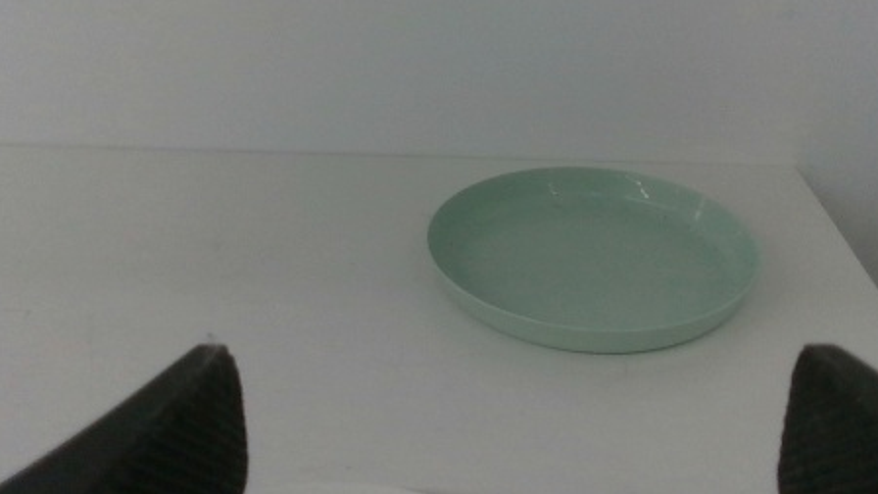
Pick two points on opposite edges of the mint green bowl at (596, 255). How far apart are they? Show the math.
Physical size ≈ 18.1 cm
Edges: (434, 260), (757, 260)
Apparent size = 757 − 434 = 323 px
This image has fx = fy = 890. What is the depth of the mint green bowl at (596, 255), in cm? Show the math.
Distance = focal length × physical size / apparent size = 890 × 18.1 / 323 = 49.9 cm
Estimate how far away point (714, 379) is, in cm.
42.5
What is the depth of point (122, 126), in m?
0.65
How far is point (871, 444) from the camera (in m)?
0.10
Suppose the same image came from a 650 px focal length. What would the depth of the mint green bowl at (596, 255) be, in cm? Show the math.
Distance = focal length × physical size / apparent size = 650 × 18.1 / 323 = 36.4 cm
